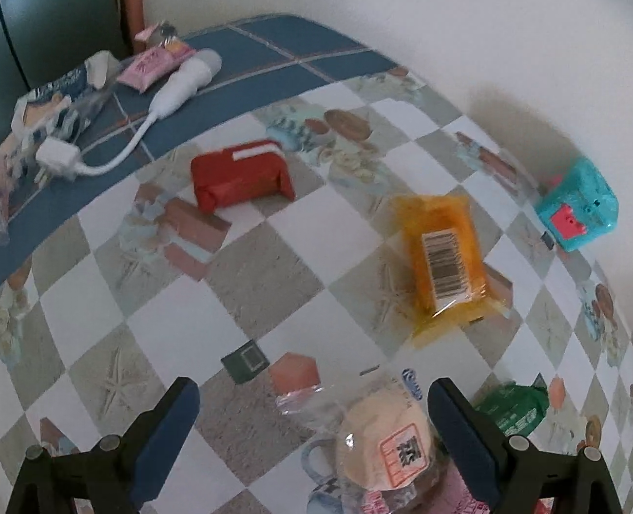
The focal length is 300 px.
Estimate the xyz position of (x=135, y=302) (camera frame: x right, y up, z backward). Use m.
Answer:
(-0.121, -0.027, -0.172)

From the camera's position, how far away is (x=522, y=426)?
0.134 meters

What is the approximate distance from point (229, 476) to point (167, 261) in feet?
0.480

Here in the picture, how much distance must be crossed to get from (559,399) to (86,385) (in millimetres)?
388

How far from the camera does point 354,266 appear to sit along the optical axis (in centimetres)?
21.0

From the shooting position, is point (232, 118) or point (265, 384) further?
point (232, 118)

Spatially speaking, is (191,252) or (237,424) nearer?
(237,424)

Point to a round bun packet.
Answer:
[386,445]

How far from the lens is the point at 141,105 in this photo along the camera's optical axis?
10.25 inches

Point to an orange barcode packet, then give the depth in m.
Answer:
[444, 255], 0.178 m

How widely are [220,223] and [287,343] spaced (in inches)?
3.85

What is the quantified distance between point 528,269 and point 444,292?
0.151 m

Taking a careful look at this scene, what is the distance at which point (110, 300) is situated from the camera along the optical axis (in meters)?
0.169

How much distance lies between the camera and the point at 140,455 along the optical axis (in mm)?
55

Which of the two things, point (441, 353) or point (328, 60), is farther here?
point (328, 60)

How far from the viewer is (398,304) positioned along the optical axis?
7.96 inches

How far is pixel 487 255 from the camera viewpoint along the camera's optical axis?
23.8 cm

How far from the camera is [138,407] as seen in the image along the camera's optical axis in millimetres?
143

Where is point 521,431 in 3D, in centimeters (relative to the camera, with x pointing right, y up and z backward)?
(13.3, -10.5, -13.2)
